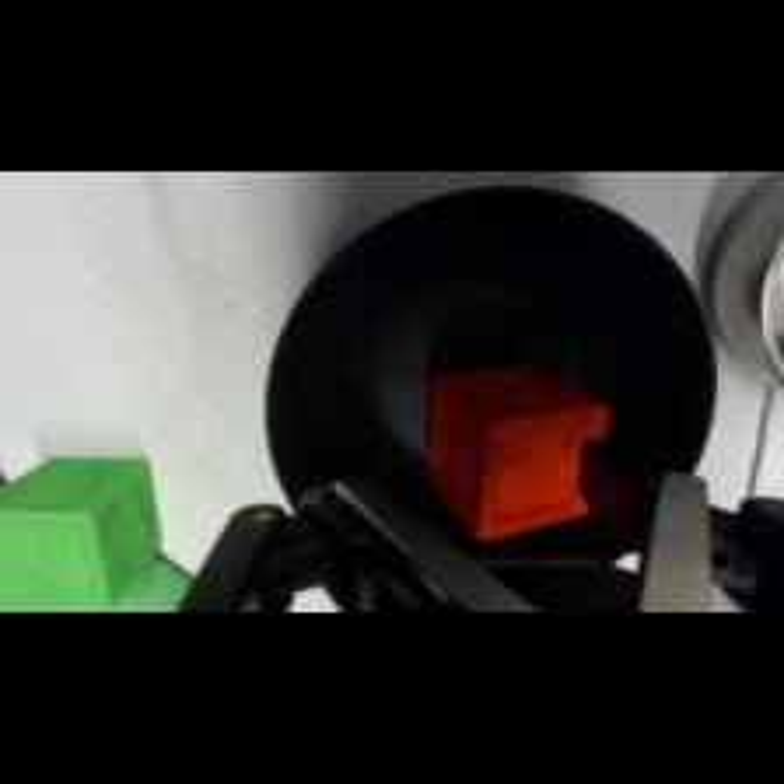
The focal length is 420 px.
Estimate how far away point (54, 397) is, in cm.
22.7
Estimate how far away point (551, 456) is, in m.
0.167
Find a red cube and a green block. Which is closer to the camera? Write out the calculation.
Red cube: pixel (505, 446), depth ≈ 16.1 cm
Green block: pixel (75, 533), depth ≈ 19.4 cm
Comparison: 16.1 < 19.4
Closer to the camera: red cube
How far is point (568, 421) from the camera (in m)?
0.165
